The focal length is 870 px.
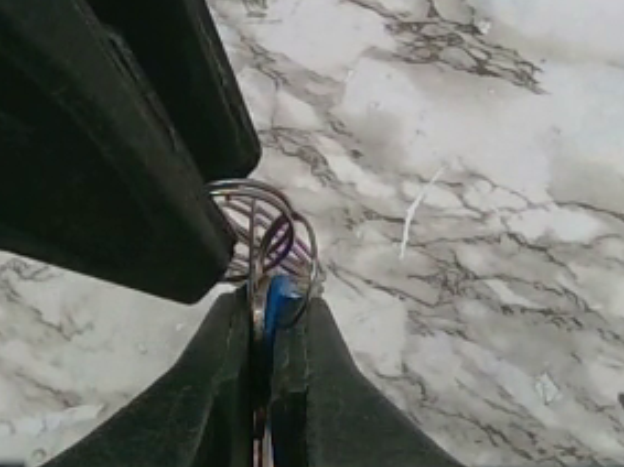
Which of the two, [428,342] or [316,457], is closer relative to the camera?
[316,457]

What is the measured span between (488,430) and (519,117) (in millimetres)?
122

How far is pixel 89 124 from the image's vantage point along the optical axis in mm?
95

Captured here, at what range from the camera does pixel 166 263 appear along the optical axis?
11.6cm

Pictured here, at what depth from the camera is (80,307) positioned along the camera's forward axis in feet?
1.170

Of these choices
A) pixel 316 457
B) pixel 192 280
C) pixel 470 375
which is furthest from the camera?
pixel 470 375

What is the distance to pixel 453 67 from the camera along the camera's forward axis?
35.4 cm

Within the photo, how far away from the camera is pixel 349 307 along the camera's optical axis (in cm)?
33.7

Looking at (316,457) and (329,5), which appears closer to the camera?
(316,457)

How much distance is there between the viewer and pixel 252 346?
120mm

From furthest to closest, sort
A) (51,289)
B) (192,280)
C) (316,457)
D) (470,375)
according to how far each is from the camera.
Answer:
(51,289) > (470,375) > (192,280) > (316,457)

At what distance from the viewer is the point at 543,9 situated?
353mm

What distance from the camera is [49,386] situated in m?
0.351

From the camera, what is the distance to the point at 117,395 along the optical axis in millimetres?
345

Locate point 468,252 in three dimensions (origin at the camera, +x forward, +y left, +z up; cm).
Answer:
(33.4, -6.0, -0.7)

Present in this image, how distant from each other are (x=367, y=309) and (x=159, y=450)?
10.06 inches

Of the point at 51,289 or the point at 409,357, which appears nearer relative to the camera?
the point at 409,357

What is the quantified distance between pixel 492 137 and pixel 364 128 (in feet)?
0.168

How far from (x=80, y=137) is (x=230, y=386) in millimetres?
33

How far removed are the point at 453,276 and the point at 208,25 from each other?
0.756 ft

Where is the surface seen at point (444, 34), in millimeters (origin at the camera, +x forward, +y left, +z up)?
(358, -55, 83)

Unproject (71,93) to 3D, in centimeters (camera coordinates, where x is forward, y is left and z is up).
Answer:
(9.1, 2.5, 1.5)

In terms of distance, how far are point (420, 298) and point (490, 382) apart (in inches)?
1.59
